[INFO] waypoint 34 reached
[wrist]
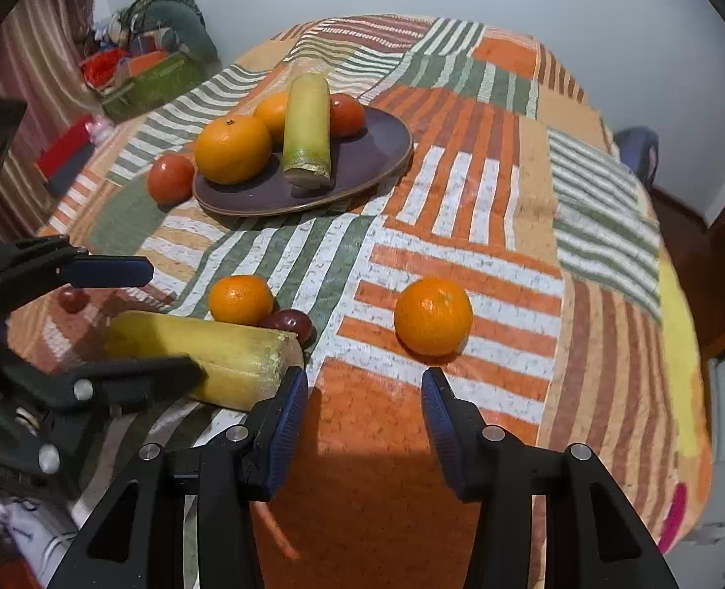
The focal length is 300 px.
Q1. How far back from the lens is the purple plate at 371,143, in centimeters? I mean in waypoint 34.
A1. About 24.6 centimetres

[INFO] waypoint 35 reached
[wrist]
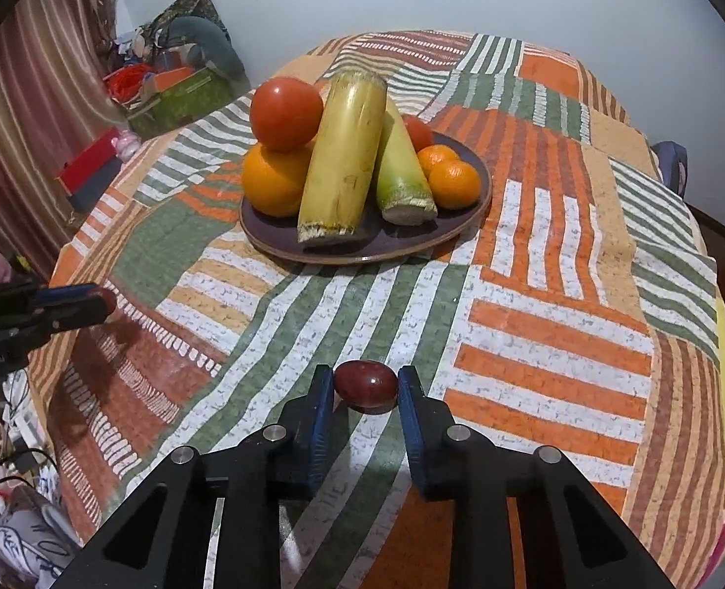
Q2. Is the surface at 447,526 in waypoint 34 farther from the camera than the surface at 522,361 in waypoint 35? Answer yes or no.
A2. No

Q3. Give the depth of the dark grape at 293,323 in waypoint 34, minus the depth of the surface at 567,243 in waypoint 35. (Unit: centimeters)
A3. -2.9 centimetres

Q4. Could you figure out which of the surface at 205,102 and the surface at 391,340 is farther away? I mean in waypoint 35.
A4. The surface at 205,102

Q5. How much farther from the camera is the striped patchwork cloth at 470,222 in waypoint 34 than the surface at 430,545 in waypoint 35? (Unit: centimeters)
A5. 11.8 centimetres

